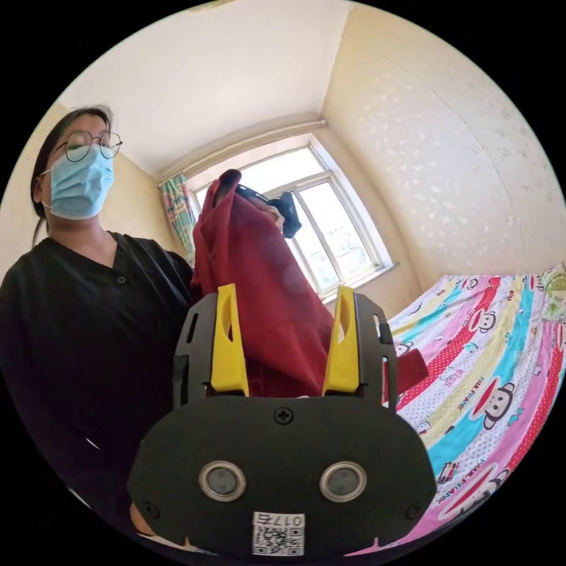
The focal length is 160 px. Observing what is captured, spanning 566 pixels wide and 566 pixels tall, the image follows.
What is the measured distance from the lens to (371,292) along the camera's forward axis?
1.509 metres

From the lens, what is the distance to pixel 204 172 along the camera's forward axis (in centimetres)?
158.2

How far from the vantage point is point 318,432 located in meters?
0.039

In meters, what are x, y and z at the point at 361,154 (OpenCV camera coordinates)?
(0.889, -1.522, 1.362)

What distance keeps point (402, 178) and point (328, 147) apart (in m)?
0.977

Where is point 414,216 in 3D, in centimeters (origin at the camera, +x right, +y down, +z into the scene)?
(129.1, -71.7, 121.5)

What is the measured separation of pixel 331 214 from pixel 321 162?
0.755m

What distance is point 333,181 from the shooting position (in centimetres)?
170.9

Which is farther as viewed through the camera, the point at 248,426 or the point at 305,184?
the point at 305,184

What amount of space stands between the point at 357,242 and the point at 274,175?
1277 millimetres

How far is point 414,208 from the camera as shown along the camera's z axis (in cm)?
117.4

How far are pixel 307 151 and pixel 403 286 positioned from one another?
81.36 inches

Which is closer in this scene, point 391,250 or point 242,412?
point 242,412

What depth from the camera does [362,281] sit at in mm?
1535

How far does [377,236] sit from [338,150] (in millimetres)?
1161

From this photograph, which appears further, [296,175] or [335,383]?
[296,175]

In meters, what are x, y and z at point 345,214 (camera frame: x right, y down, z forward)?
(0.739, -0.881, 1.743)

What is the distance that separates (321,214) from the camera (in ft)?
5.710

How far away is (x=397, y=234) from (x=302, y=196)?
1.166m

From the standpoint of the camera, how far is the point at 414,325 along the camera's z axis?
84.7 centimetres

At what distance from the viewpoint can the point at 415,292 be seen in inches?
59.55
